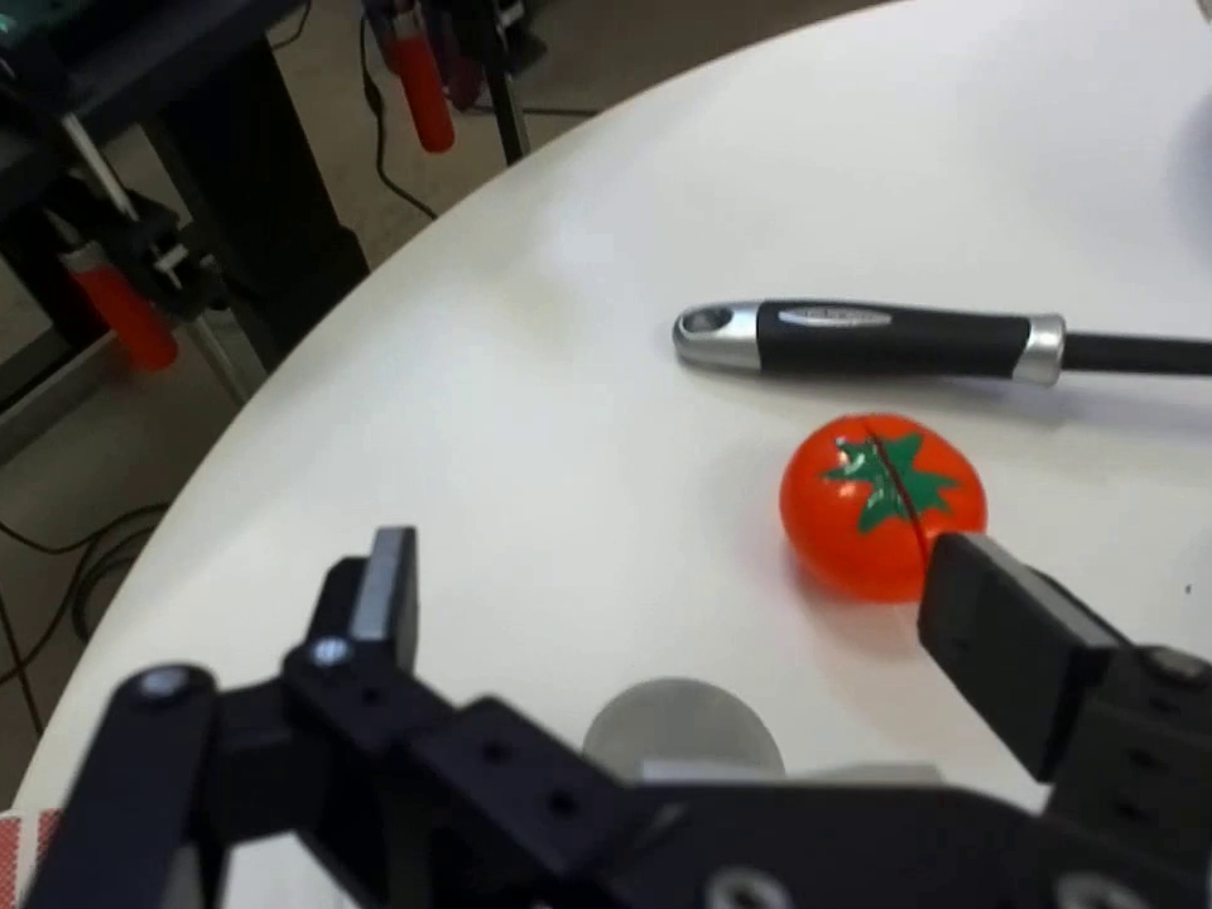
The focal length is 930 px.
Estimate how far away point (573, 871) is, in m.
0.077
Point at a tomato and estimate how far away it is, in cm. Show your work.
Position in the image: (878, 515)
Edges: (807, 578), (940, 435)
Apparent size = √((940 − 807)² + (578 − 435)²) = 195 px
Physical size ≈ 5.7 cm
Depth = focal length × physical size ÷ apparent size = 930 × 5.7 ÷ 195 = 27.2 cm
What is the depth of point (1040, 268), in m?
0.355
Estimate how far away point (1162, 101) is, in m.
0.392
